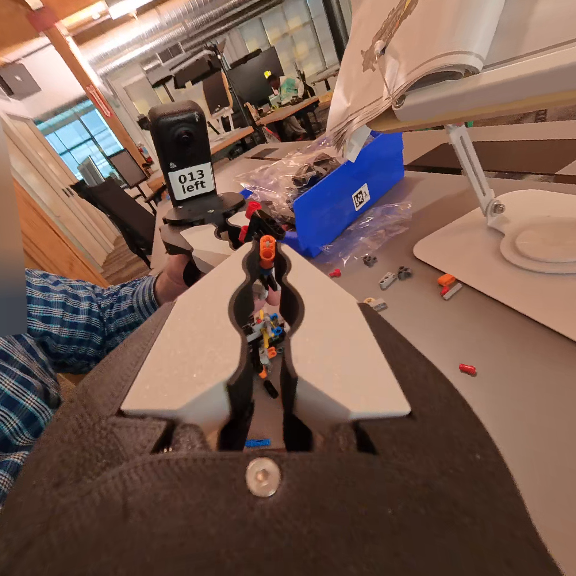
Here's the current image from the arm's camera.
The depth of pixel <159, 2> is 4282 mm.
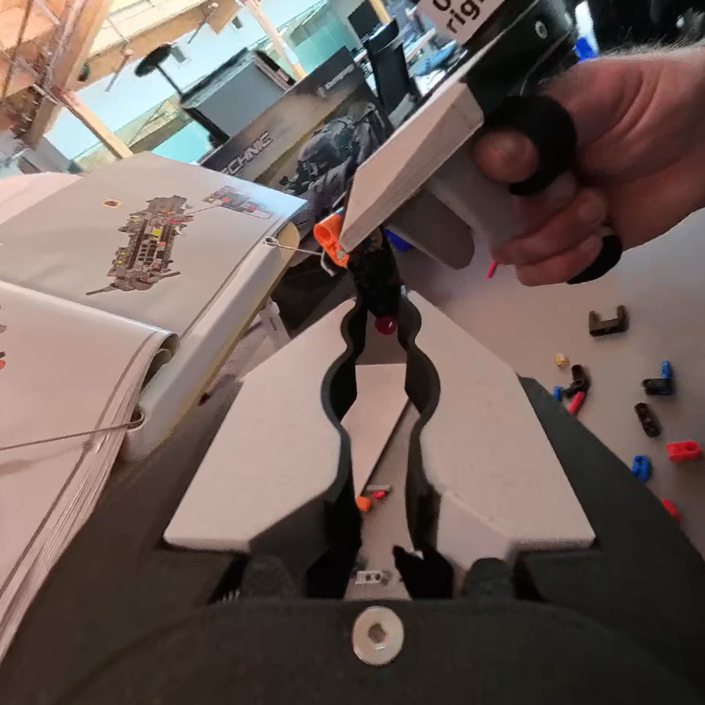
The depth of the open instruction booklet at <40, 328> is 268 mm.
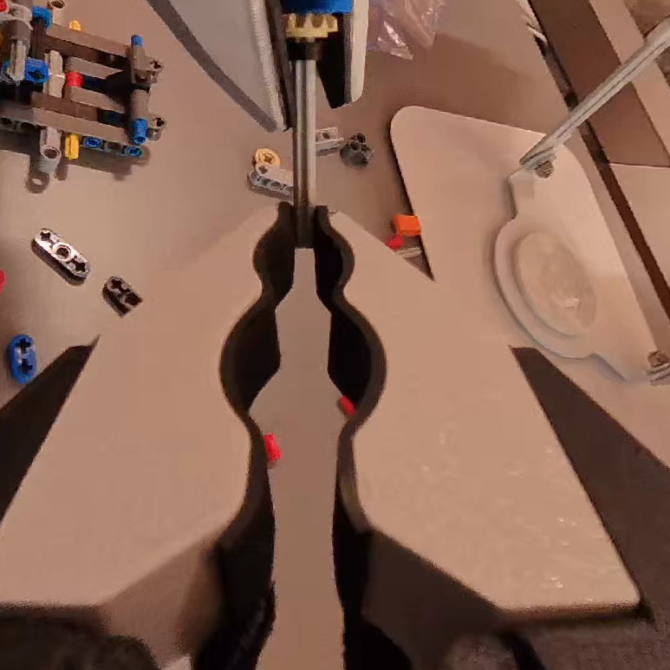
The depth of the grey axle at <305, 133> is 131 mm.
